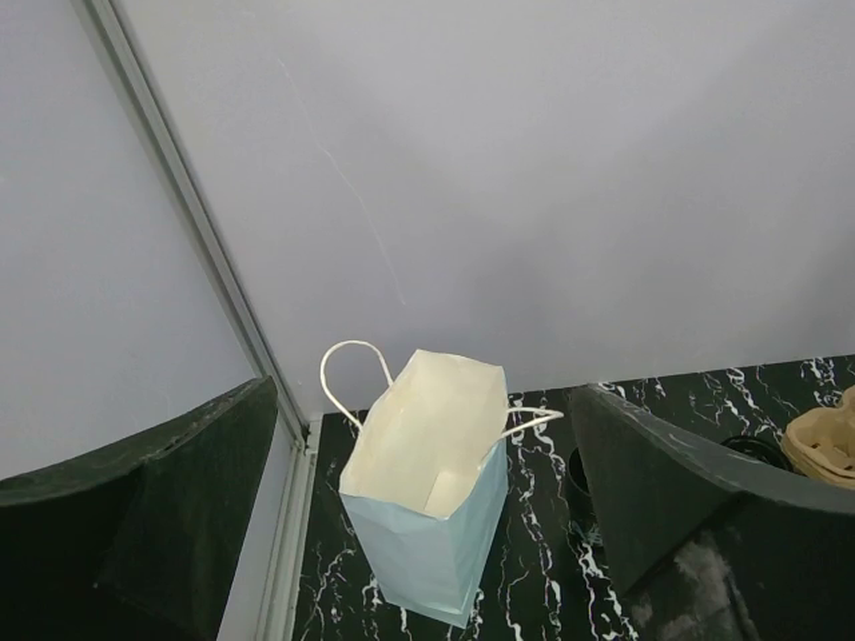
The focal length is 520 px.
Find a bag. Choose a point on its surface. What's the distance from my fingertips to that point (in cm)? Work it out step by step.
Where the fingertips would meet: at (422, 393), depth ~ 14.9 cm
Bag: at (422, 486), depth ~ 76.7 cm
Ahead = object depth - fingertip depth = 76.7 - 14.9 = 61.8 cm
Right of the fingertips ~ -0.8 cm
Down from the fingertips ~ 21.9 cm
Straight-line distance = sqrt(ahead**2 + right**2 + down**2) = sqrt(61.8**2 + (-0.8)**2 + 21.9**2) = 65.6 cm
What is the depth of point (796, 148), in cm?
64.0
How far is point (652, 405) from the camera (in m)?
0.87
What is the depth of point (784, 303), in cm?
81.2
